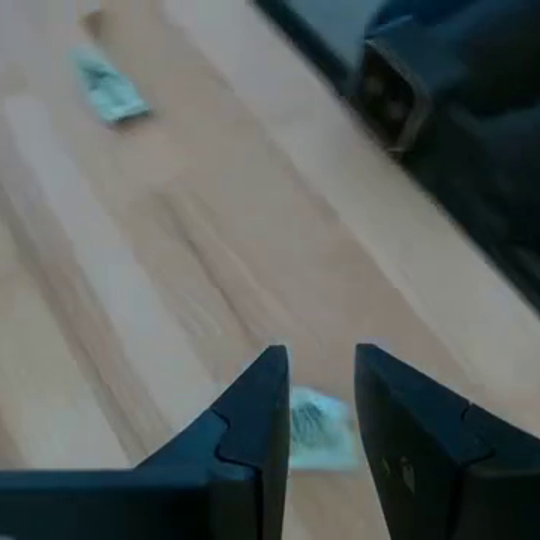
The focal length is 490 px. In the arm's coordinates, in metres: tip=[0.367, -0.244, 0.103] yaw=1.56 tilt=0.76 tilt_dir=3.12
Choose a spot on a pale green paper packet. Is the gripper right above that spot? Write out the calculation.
Pale green paper packet: pixel (113, 96)
Going straight down, the gripper lands at: (296, 417)
Gap right in the picture ≈ -0.097 m
Gap up in the picture ≈ 0.167 m
Picture right, in the arm's axes = (cos(yaw), sin(yaw)) = (cos(1.56), sin(1.56)) = (0.011, 1.000)
Picture up, in the arm's axes = (-sin(yaw), cos(yaw)) = (-1.000, 0.011)
Move = gap right × picture right + gap up × picture up = -0.097 × (0.011, 1.000) + 0.167 × (-1.000, 0.011) = (-0.168, -0.095) m
New position = tip + move = (0.367, -0.244) + (-0.168, -0.095) = (0.199, -0.339) m
Distance to move = √((-0.168)² + (-0.095)²) = 0.193 m
Lined up (within 0.02 m)? 0.193 ≥ 0.02, so no
